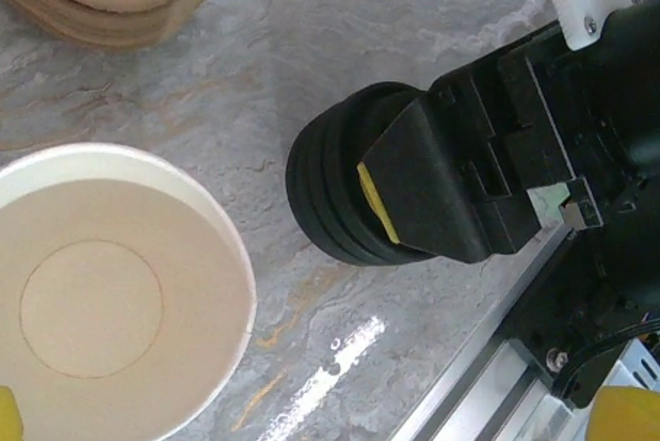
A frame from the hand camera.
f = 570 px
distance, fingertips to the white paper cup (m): 0.19
